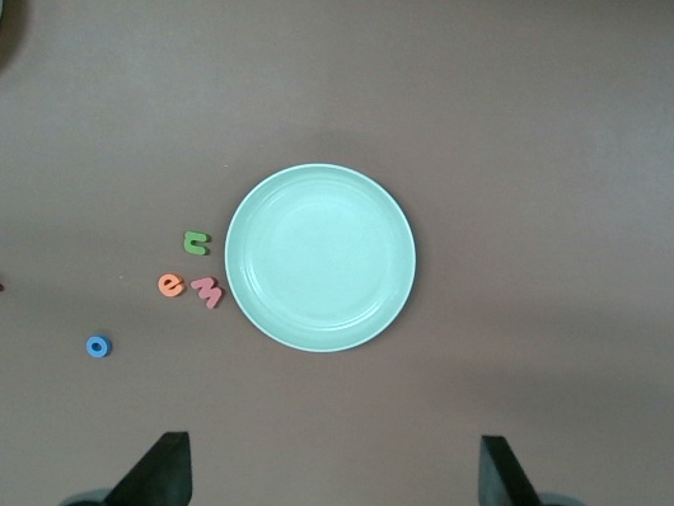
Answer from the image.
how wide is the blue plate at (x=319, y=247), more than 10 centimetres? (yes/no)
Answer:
yes
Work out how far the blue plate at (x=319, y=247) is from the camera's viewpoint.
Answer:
53 centimetres, roughly.
